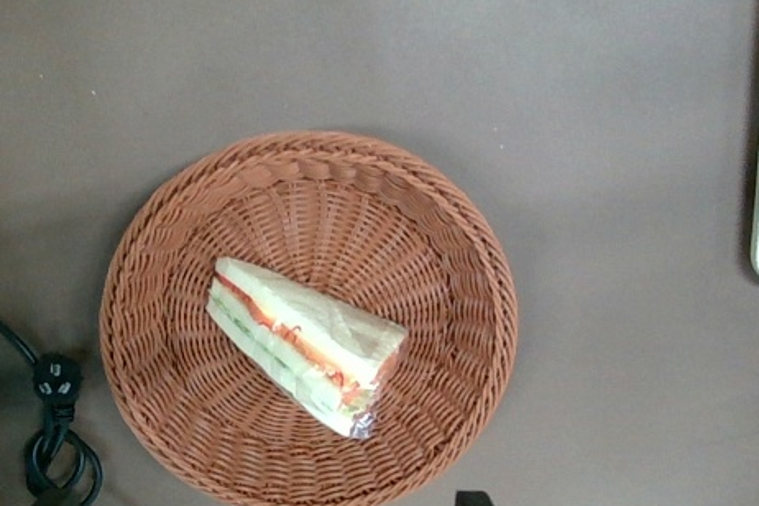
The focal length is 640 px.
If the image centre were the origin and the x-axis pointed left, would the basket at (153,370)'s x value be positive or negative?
positive
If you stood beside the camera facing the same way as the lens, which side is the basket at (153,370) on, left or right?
left
